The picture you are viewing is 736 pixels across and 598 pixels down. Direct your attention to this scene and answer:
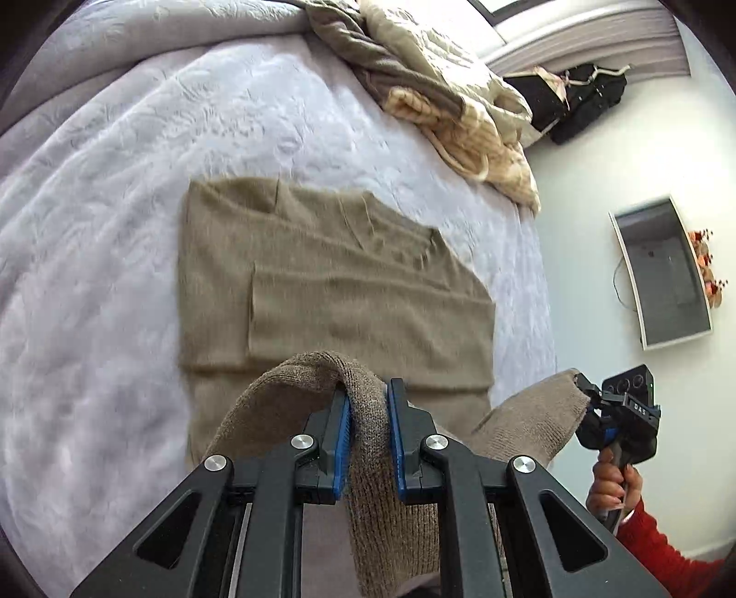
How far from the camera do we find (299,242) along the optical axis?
0.897 feet

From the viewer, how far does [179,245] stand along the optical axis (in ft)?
0.67

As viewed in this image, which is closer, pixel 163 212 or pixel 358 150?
pixel 163 212

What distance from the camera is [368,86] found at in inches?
15.78

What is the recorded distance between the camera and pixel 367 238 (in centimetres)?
32.6

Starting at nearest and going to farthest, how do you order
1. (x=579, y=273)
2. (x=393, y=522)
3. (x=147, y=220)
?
(x=393, y=522)
(x=147, y=220)
(x=579, y=273)

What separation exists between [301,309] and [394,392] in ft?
0.60

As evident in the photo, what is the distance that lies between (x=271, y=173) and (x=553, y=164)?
186.7 cm

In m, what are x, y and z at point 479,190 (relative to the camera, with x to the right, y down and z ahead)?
(0.262, -0.290, 0.591)

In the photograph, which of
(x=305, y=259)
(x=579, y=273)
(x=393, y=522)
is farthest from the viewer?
(x=579, y=273)

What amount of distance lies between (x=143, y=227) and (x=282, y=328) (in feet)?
0.54

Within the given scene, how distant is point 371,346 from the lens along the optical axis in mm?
311

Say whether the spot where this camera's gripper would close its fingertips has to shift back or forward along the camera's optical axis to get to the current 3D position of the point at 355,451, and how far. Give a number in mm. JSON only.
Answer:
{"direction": "back", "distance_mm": 40}

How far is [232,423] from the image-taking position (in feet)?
0.43

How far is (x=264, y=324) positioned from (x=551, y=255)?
160.6cm

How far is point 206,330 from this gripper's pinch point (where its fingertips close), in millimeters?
158

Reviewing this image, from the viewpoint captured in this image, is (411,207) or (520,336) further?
(520,336)

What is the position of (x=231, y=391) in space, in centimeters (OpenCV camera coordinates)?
(-11.5, 6.6, 21.2)

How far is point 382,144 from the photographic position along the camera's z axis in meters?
0.40

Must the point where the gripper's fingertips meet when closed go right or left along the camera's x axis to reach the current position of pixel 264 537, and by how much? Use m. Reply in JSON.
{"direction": "left", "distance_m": 0.020}

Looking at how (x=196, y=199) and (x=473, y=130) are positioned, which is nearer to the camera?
(x=196, y=199)

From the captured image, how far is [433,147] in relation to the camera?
0.50 m

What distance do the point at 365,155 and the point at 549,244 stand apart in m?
1.45

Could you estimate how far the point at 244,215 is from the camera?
241 millimetres

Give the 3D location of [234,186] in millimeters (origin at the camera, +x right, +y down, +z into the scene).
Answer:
(-131, -124, 236)

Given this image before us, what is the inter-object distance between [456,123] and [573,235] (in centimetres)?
125.5

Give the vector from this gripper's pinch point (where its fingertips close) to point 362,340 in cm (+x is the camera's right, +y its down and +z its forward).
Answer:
(-0.6, -0.5, 17.4)
